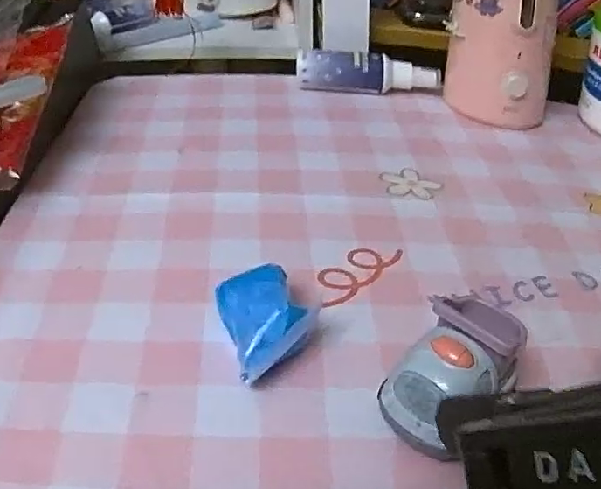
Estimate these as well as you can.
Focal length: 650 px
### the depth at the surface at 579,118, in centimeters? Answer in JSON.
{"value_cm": 53.9}

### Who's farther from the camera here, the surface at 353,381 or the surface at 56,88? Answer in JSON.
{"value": "surface at 56,88"}

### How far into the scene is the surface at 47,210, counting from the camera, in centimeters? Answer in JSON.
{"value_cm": 36.9}

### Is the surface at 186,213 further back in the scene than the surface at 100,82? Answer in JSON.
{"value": false}

